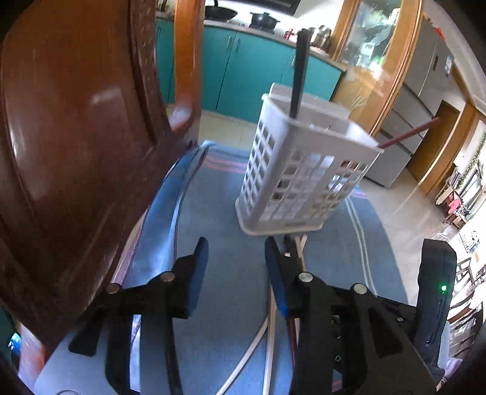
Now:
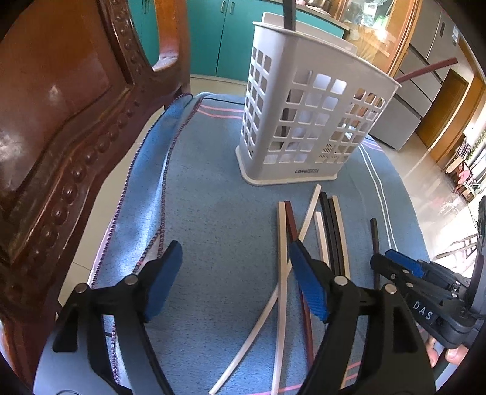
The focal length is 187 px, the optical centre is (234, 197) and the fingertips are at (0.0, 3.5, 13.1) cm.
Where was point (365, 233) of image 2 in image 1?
[344, 275]
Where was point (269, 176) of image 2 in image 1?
[263, 228]
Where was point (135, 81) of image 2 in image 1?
[159, 141]
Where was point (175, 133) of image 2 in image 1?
[184, 184]
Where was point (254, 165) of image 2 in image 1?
[252, 219]
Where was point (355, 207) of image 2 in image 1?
[336, 254]
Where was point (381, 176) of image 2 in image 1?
[362, 223]
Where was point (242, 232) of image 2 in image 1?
[239, 273]
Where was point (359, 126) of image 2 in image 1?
[343, 187]
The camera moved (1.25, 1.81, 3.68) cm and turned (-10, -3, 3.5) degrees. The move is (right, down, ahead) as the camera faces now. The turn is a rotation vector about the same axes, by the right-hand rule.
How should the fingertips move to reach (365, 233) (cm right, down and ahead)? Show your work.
Match in image 1: (344, 275)
Lens distortion: too large to triangulate
Depth by eye ≈ 18.1 cm
Right of the camera ≈ 15.7 cm
Down from the camera ≈ 4.3 cm
From the fingertips = (right, down, depth) − fingertips = (15.7, 4.3, 18.1) − (0.0, 3.5, 13.1) = (15.7, 0.8, 5.0) cm
Between the fingers? no
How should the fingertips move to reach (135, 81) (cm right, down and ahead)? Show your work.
Match in image 1: (159, 141)
Lens distortion: too large to triangulate
Depth by eye ≈ 11.1 cm
Right of the camera ≈ -7.8 cm
Down from the camera ≈ -9.1 cm
From the fingertips = (right, down, depth) − fingertips = (-7.8, -9.1, 11.1) − (0.0, 3.5, 13.1) = (-7.8, -12.6, -2.0) cm
Between the fingers? no
